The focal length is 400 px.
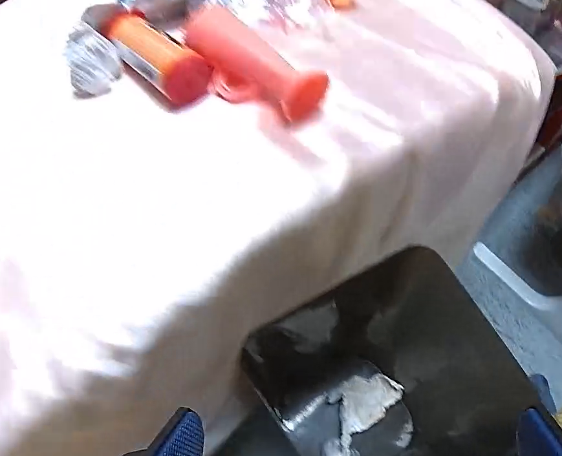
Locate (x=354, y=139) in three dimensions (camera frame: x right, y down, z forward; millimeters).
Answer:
(34, -43, 188)

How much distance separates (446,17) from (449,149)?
0.154 m

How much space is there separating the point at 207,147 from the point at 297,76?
0.053 m

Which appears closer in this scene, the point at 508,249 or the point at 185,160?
the point at 185,160

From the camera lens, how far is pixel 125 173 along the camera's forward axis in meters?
0.175

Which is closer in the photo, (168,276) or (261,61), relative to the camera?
(168,276)

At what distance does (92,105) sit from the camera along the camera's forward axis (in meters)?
0.208

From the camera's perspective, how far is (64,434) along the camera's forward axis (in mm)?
126

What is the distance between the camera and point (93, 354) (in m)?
0.129

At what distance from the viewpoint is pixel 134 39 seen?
20.6 cm

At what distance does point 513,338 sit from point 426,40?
0.484 meters

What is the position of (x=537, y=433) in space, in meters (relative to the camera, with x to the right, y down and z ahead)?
(0.061, 0.049, 0.072)

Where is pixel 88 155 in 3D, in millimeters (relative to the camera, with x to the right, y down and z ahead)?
(-98, -39, 183)

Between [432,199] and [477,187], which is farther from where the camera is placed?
[477,187]

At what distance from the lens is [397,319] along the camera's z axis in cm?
41.2

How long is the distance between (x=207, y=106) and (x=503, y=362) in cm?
29.4

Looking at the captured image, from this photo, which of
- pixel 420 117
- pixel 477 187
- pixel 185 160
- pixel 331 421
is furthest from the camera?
pixel 331 421

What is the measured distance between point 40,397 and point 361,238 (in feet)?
0.632

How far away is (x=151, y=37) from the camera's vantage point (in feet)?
0.660

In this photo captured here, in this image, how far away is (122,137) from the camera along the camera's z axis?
19.0 cm

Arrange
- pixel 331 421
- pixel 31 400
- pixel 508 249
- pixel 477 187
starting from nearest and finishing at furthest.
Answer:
pixel 31 400
pixel 477 187
pixel 331 421
pixel 508 249

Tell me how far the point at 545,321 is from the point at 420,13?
52.2cm

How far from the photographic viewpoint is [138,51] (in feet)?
0.664
